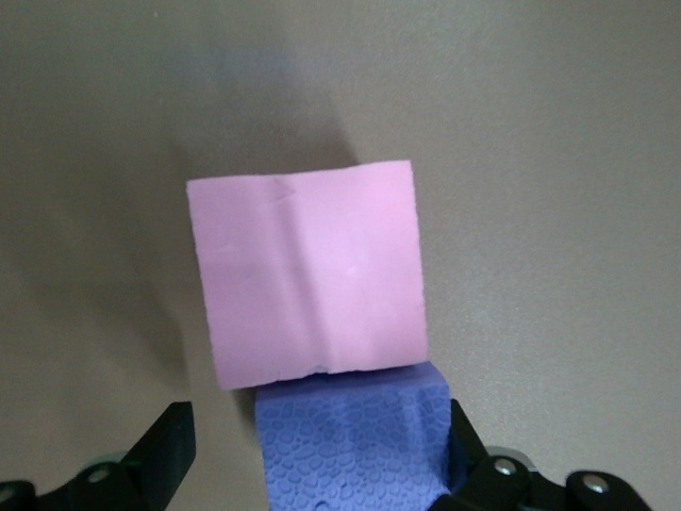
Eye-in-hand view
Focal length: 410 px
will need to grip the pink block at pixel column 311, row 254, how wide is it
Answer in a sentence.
The pink block at pixel column 311, row 254 is roughly 6.1 centimeters across.
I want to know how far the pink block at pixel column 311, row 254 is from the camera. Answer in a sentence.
From where the picture was taken, the pink block at pixel column 311, row 254 is about 11.6 centimeters away.
